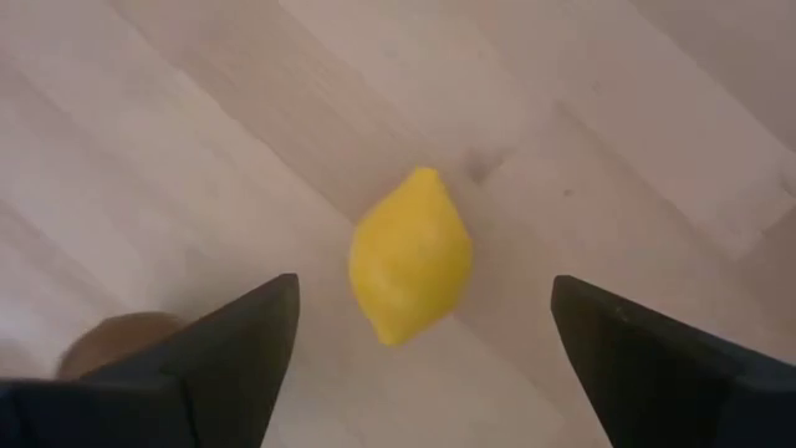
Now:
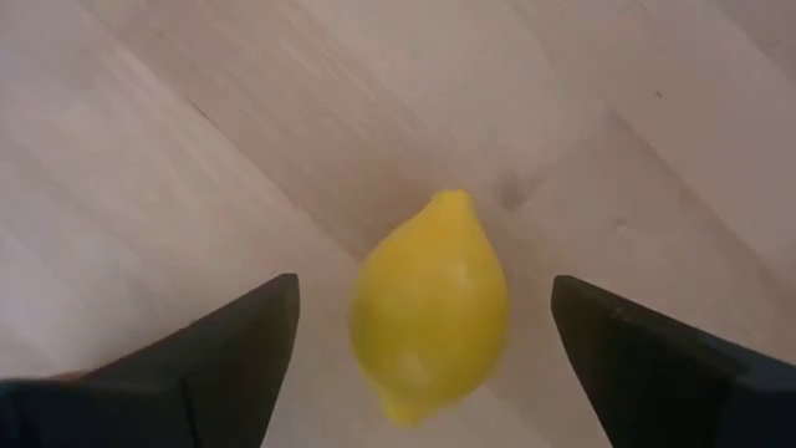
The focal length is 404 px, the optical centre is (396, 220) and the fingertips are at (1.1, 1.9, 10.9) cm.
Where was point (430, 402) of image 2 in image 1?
[412, 326]
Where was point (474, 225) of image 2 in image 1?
[442, 196]
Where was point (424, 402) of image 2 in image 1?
[407, 326]
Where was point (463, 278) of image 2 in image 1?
[435, 239]
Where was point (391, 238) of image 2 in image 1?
[378, 206]
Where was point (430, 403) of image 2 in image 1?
[412, 327]
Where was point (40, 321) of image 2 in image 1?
[120, 280]
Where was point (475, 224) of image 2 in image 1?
[443, 195]
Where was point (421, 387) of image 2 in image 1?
[404, 314]
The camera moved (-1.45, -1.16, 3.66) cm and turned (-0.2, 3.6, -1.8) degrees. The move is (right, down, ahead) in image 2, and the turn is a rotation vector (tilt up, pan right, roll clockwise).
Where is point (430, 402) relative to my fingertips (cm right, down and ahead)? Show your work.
Match in image 1: (412, 326)
Lens distortion: small
Without the rotation = (412, 326) rotated by (0.2, -3.6, 1.8) degrees = (383, 325)
Parallax in y = 325 - 402 = -77 px
Pixels from centre = 325 - 220 = 105 px
Depth = (focal length × move down - pixels from centre × move ahead) / parallax = (404 × (-1.16) - 105 × 3.66) / (-77) = (-468.64 - 384.3) / (-77) = -852.94 / (-77) = 11.1 cm
Right of the camera = (x - centre x) × depth / focal length = (430 - 396) × 11.1 / 404 = 0.9 cm
Down from the camera = (y - centre y) × depth / focal length = (402 - 220) × 11.1 / 404 = 5.0 cm
Offset = (right, down, depth) - fingertips = (0.9, 5.0, 11.1) - (1.1, 1.9, 10.9) = (-0.2, 3.1, 0.2) cm
Is that point where the fingertips would close? no
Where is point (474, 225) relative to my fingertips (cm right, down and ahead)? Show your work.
Match in image 1: (442, 196)
Lens distortion: small
Without the rotation = (442, 196) rotated by (0.2, -3.6, 1.8) degrees = (417, 196)
Parallax in x = 417 - 474 = -57 px
Pixels from centre = 417 - 396 = 21 px
Depth = (focal length × move right - pixels from centre × move ahead) / parallax = (404 × (-1.45) - 21 × 3.66) / (-57) = (-585.8 - 76.86) / (-57) = -662.66 / (-57) = 11.6 cm
Right of the camera = (x - centre x) × depth / focal length = (474 - 396) × 11.6 / 404 = 2.2 cm
Down from the camera = (y - centre y) × depth / focal length = (225 - 220) × 11.6 / 404 = 0.1 cm
Offset = (right, down, depth) - fingertips = (2.2, 0.1, 11.6) - (1.1, 1.9, 10.9) = (1.1, -1.8, 0.7) cm
Is that point where the fingertips would close? maybe
